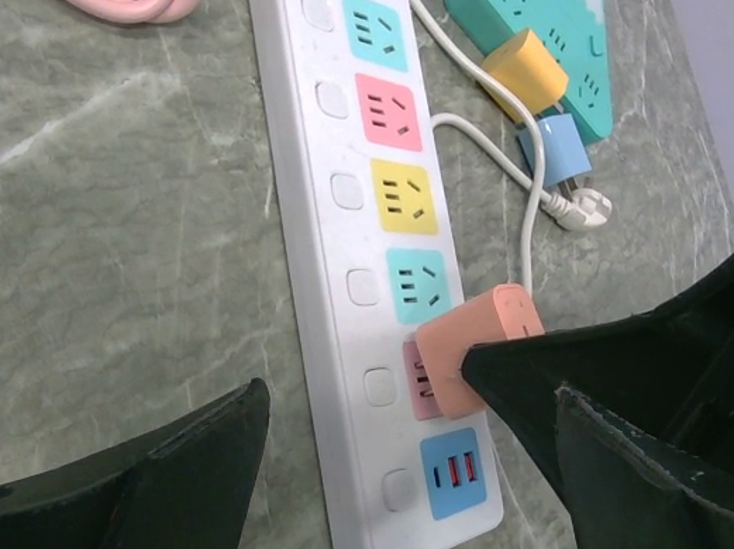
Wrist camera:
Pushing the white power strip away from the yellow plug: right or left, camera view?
left

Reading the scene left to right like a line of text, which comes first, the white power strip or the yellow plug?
the white power strip

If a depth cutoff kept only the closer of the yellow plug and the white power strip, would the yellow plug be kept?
no

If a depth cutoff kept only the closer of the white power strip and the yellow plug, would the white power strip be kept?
yes

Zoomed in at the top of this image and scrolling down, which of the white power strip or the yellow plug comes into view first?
the yellow plug

